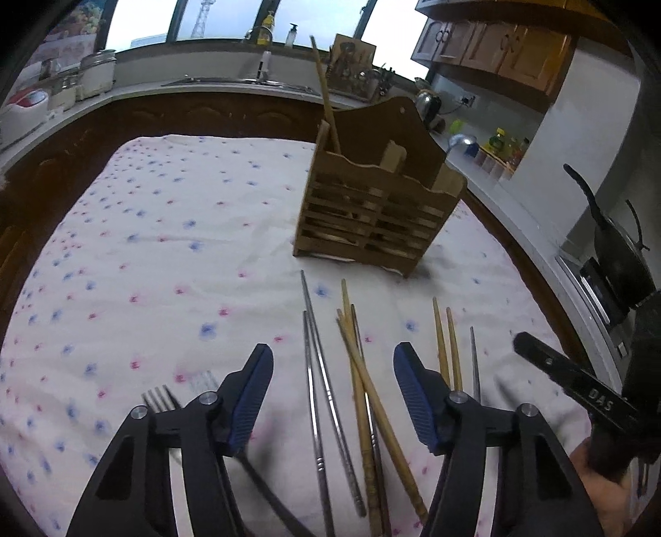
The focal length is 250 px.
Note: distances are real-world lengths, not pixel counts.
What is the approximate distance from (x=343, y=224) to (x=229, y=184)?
217 mm

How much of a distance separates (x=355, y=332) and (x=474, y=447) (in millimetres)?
213

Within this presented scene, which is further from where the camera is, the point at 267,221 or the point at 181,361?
the point at 267,221

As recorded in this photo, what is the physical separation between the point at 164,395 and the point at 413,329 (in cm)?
28.2

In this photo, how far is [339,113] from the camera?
0.241m

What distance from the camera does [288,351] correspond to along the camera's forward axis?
237 mm

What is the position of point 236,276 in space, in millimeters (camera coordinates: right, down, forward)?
(-105, -2, 273)

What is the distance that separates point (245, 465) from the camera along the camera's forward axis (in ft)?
0.506

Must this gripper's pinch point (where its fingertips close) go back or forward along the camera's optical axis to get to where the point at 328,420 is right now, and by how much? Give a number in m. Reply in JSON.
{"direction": "forward", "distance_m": 0.071}

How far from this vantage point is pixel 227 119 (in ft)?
3.376

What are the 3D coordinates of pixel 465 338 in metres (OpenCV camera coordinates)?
(0.184, 0.082, 0.317)

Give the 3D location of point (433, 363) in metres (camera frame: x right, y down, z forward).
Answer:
(0.119, 0.100, 0.275)

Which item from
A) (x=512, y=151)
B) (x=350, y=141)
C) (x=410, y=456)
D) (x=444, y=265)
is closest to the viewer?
(x=410, y=456)

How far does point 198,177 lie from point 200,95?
973mm

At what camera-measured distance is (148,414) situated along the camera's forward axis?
61mm

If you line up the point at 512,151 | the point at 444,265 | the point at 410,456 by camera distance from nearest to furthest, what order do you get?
the point at 410,456
the point at 444,265
the point at 512,151

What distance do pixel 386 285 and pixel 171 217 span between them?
0.992 ft

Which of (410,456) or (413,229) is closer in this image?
(410,456)

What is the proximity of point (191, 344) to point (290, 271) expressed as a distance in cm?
13.7

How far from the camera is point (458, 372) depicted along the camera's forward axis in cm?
27.0

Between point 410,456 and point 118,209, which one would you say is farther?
point 118,209

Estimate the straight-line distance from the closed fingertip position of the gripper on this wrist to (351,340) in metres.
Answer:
0.126

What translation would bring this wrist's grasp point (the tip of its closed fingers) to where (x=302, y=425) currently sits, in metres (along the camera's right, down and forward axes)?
(-0.024, 0.089, 0.063)

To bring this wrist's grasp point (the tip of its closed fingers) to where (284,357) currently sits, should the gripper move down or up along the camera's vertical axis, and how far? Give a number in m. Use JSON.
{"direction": "down", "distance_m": 0.039}

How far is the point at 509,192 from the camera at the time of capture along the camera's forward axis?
91.2cm

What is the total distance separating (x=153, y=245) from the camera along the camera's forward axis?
0.879ft

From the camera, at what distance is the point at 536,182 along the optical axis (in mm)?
767
